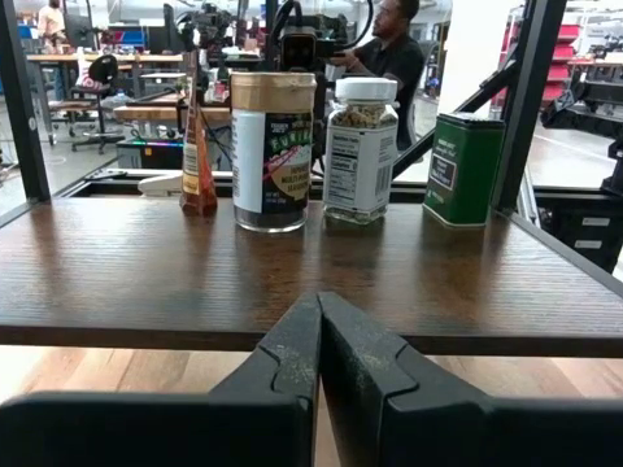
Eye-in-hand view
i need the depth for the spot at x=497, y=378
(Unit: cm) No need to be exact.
Close to 35 centimeters.
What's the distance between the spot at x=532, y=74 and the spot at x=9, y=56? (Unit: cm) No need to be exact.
approx 68 centimeters
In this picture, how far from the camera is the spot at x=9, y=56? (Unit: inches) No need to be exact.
Estimated at 19 inches.
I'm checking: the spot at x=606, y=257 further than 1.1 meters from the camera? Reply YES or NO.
NO
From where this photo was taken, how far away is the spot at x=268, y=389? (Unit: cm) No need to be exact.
Roughly 6 centimeters.
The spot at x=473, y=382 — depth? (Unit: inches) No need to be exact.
It's about 14 inches away.
